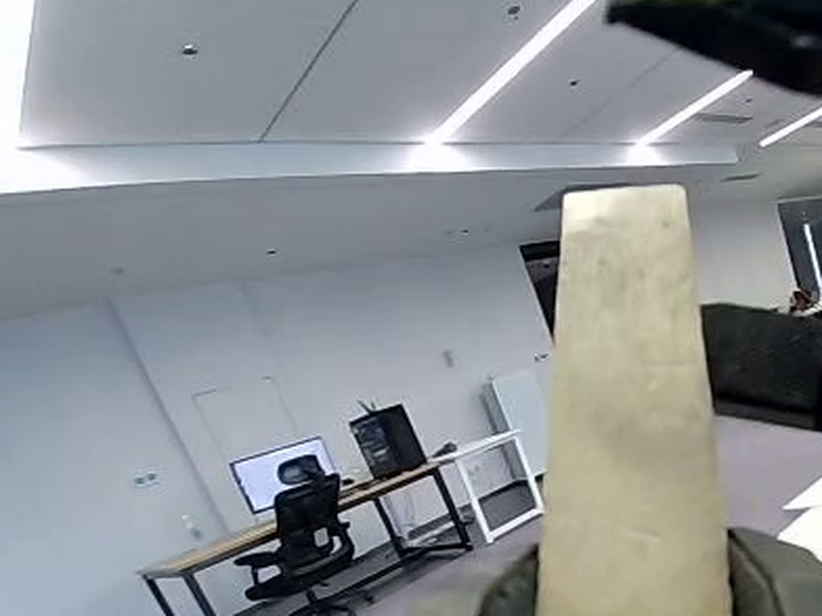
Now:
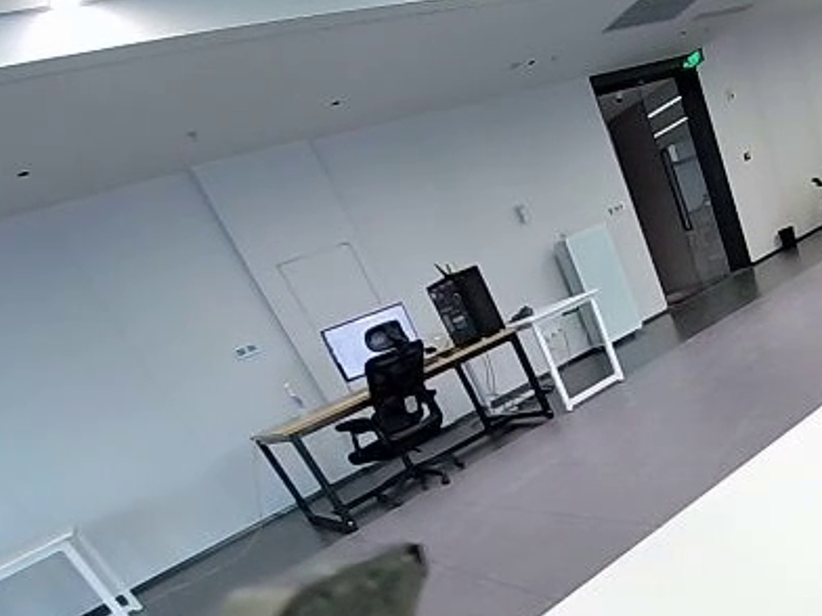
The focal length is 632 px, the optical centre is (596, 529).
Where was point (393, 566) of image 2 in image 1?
on the gripper
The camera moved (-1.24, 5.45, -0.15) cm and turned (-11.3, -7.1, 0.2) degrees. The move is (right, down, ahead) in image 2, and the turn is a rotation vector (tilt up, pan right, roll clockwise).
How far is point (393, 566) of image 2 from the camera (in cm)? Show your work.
In image 1: it moves with the camera, so can't triangulate
Depth by eye ≈ 8.9 cm
